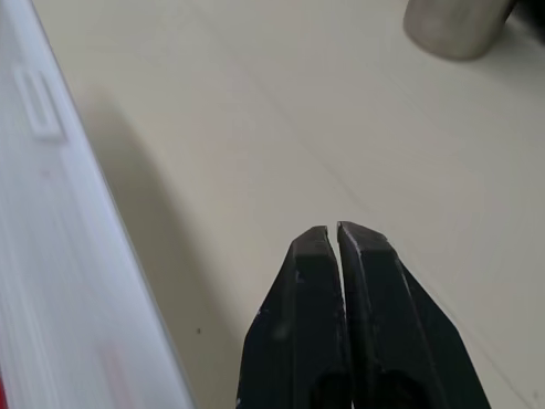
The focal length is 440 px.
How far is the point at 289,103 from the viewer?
0.913 feet

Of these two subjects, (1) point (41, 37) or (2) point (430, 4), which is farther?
(2) point (430, 4)

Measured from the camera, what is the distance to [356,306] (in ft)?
0.228

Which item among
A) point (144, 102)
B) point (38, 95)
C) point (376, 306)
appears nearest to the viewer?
point (376, 306)

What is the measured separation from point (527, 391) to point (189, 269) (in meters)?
0.164

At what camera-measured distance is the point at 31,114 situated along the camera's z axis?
14.1cm

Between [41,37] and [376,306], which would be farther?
[41,37]

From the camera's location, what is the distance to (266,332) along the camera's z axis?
0.067m

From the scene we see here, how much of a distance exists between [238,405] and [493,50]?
1.223 feet

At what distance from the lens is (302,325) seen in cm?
6.5

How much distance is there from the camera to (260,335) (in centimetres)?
6.7

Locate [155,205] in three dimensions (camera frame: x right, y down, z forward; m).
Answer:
(-0.058, 0.000, 0.219)

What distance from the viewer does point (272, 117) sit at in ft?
0.878

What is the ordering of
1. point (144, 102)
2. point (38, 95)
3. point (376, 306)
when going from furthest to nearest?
point (144, 102) → point (38, 95) → point (376, 306)

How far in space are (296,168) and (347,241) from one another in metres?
0.166

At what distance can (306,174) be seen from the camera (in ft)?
0.804

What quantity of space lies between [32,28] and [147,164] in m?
0.100

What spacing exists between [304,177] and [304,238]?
0.160 metres

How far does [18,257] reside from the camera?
0.587ft

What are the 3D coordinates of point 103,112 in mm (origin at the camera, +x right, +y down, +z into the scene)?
(-97, -53, 253)

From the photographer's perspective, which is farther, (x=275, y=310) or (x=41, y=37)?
(x=41, y=37)

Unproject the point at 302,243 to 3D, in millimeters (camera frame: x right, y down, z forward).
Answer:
(6, 7, 82)

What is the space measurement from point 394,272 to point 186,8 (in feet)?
1.018
